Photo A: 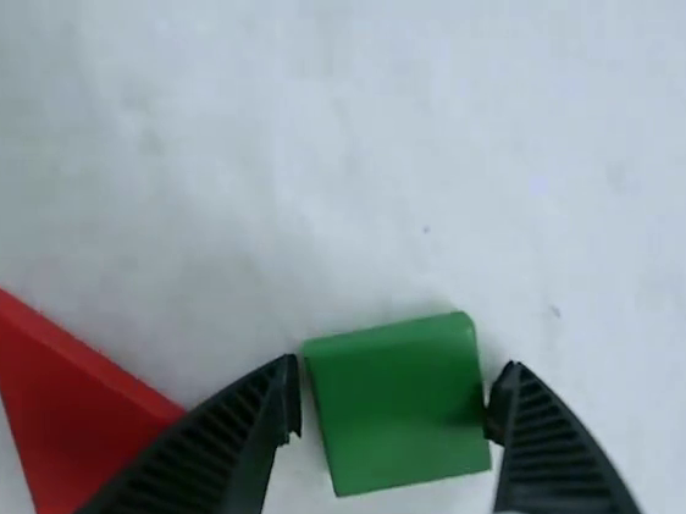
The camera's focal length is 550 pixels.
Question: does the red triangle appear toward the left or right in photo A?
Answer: left

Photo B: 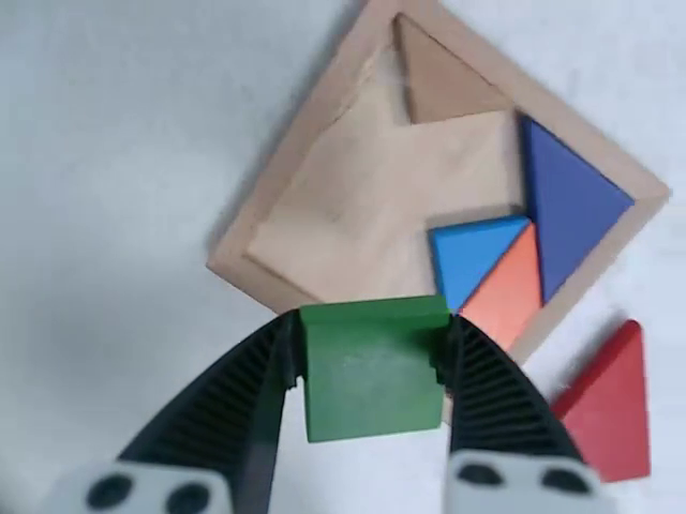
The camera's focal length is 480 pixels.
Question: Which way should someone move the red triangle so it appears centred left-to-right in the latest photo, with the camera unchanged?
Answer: left

